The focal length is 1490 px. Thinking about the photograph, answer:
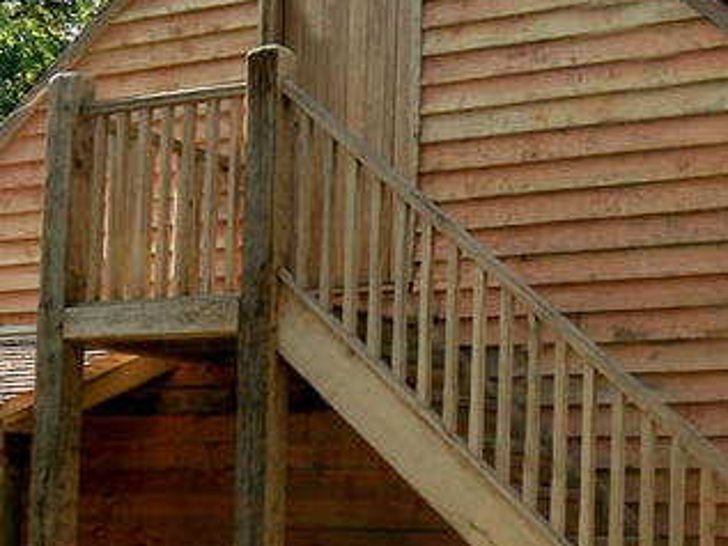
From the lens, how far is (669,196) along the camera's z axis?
843 centimetres

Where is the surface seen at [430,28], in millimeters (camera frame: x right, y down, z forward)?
(427, -1543, 9522)

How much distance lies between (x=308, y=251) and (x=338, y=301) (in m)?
0.42

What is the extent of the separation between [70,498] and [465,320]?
255 centimetres

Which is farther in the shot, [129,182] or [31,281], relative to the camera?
[31,281]

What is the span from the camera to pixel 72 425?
8.32 metres

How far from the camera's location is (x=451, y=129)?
9.39 metres

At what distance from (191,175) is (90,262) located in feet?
2.98

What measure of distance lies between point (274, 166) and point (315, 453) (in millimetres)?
2505

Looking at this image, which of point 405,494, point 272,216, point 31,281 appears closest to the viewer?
point 272,216

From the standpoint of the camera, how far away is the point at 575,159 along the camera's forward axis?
8817 mm

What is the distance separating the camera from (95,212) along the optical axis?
28.2ft

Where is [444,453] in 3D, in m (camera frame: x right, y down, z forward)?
(0.38, 0.85, 6.95)

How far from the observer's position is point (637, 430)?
8201 mm

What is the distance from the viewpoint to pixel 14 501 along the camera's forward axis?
10.6 m

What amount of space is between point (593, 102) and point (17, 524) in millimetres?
5084

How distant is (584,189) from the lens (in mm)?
8767

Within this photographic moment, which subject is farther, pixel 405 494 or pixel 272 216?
pixel 405 494

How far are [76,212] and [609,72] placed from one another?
316cm

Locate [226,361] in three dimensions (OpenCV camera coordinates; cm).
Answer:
(-91, 59, 992)

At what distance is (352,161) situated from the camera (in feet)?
24.6

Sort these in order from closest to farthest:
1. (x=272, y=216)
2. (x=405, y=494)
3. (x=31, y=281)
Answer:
1. (x=272, y=216)
2. (x=405, y=494)
3. (x=31, y=281)
